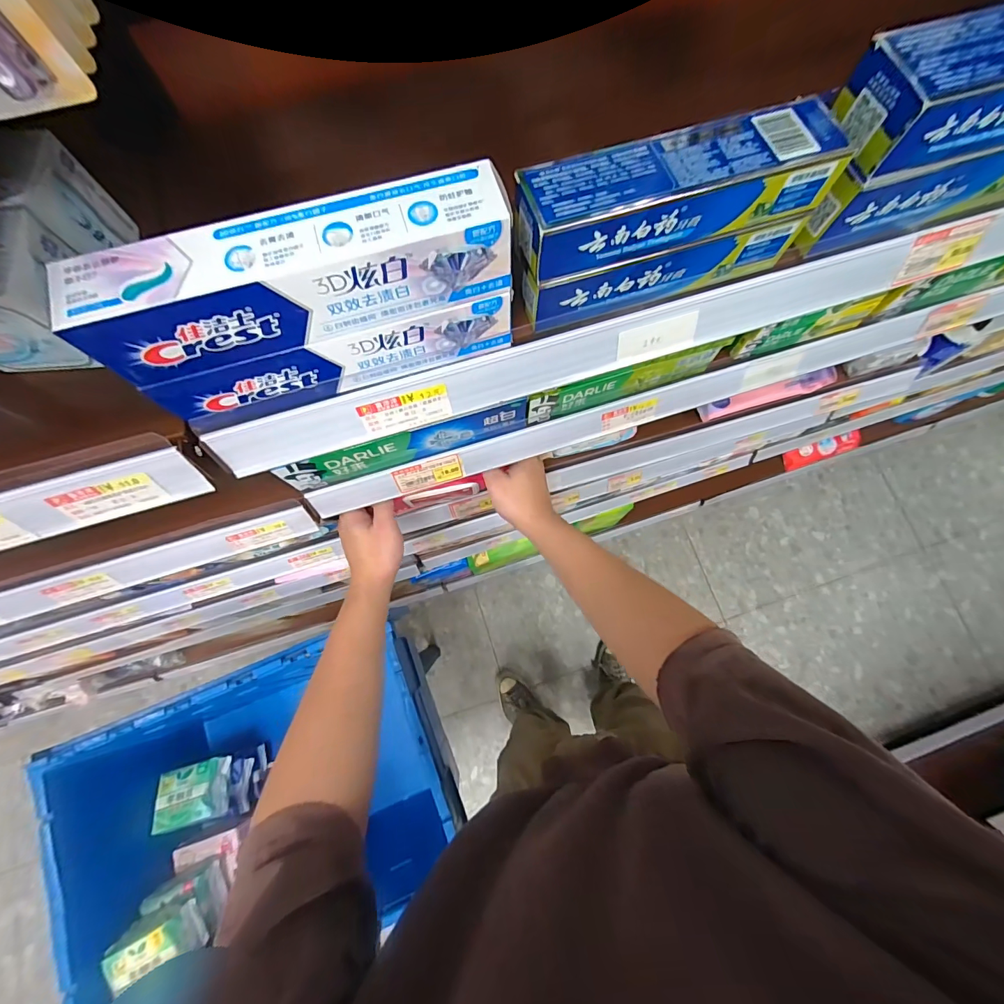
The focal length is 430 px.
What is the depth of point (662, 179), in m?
0.23
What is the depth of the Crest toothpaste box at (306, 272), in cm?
21.9
